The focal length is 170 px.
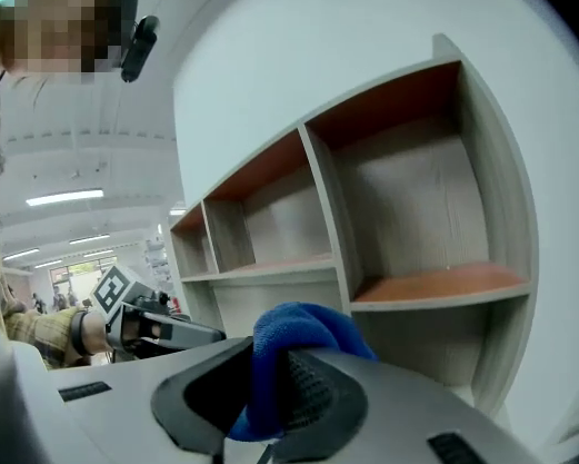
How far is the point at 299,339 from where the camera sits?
0.084 metres

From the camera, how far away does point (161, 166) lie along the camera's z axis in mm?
2191

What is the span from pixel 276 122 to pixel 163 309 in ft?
1.618

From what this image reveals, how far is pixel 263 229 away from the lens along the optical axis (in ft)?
1.555

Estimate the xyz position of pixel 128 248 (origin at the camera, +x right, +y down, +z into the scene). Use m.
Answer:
(-4.001, 0.315, 3.066)

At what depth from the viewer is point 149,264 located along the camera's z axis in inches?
123.92

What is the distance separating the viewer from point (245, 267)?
0.411m

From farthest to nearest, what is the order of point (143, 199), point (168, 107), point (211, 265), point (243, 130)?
point (143, 199)
point (168, 107)
point (211, 265)
point (243, 130)

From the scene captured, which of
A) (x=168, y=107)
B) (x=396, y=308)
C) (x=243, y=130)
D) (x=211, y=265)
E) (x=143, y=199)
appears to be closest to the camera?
(x=396, y=308)

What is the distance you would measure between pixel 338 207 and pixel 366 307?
0.150 m

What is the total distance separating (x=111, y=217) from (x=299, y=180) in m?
4.386

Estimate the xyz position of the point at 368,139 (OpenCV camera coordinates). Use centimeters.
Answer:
(15.7, -18.2, 30.6)

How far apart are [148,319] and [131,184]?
343.7 centimetres

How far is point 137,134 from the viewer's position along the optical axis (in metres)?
1.457

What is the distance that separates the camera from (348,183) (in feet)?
1.108

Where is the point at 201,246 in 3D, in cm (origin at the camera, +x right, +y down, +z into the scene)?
(-38.4, 5.9, 67.1)

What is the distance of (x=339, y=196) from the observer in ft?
0.923

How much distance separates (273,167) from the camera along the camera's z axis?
359 mm

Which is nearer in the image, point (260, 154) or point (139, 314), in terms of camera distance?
point (139, 314)

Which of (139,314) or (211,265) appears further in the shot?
(211,265)

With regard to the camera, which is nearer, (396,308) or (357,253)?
(396,308)

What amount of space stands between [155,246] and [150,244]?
12.4 centimetres

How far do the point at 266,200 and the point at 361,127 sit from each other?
28.8 centimetres
